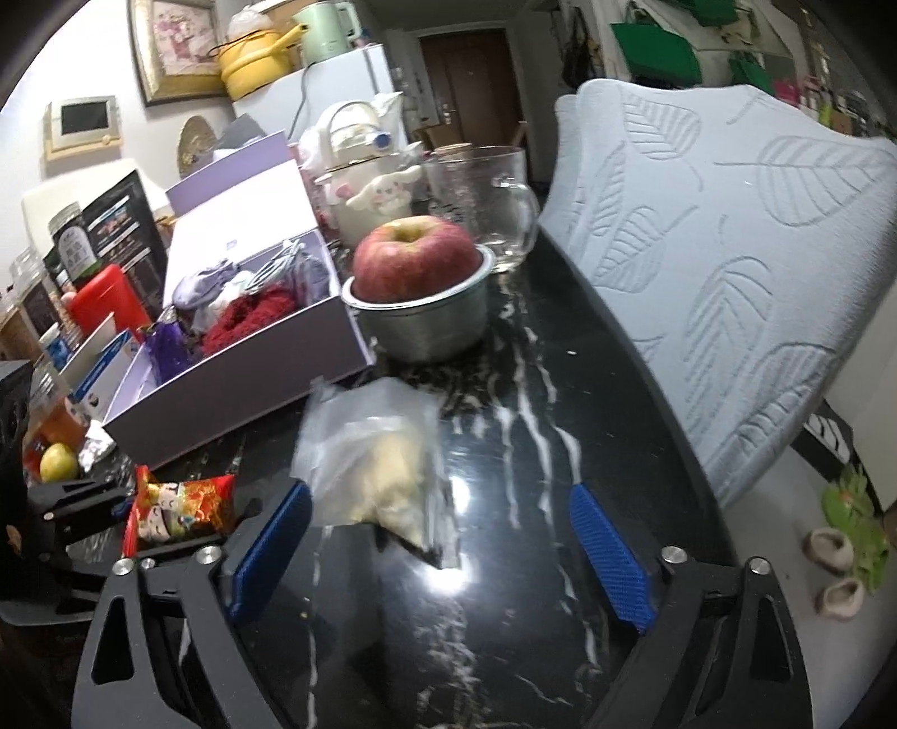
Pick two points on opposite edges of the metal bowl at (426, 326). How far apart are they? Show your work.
Real size ≈ 8.2 cm
Opposite edges: (360, 328), (488, 295)
Apparent size = sqrt((488 - 360)^2 + (328 - 295)^2) = 132 px
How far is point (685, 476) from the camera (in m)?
0.131
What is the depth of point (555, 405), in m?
0.180
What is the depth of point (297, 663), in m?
0.102
